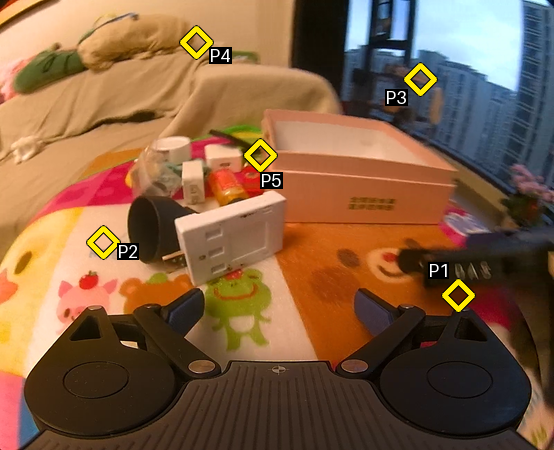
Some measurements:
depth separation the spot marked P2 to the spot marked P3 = 1456 millimeters
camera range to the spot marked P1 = 175 millimeters
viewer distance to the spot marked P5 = 372 millimeters
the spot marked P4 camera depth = 965 millimeters
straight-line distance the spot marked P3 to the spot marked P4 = 1757 millimeters
